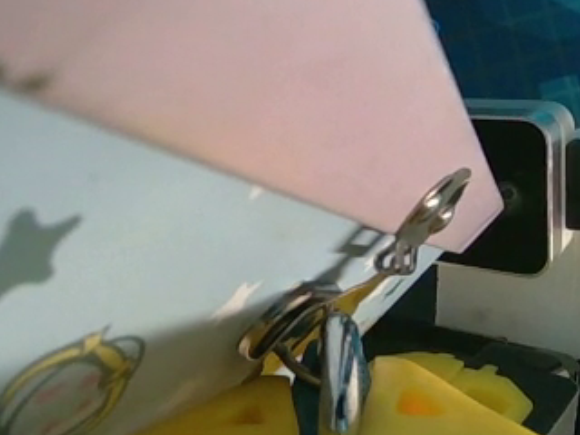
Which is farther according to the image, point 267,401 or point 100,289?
point 267,401

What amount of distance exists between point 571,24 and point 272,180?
622 millimetres

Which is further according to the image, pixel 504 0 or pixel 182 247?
pixel 504 0

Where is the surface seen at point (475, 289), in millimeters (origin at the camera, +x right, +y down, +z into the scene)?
(52, 20, 198)

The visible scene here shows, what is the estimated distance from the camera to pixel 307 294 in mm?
87

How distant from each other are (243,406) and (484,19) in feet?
2.006

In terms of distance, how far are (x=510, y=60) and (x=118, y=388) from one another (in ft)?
2.017

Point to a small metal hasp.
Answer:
(426, 218)

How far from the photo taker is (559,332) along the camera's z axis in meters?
0.190

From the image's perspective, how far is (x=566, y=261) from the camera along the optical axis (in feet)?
0.606

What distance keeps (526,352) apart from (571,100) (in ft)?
1.625

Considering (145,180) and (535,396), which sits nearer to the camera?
(145,180)

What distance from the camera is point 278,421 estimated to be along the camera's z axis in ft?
0.261

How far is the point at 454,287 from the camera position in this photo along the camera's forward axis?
0.659ft

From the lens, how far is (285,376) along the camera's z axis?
9.1 centimetres

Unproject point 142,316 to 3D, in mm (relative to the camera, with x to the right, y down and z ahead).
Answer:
(-13, 9, 64)

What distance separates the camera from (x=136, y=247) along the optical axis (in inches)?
2.25

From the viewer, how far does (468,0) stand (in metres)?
0.634
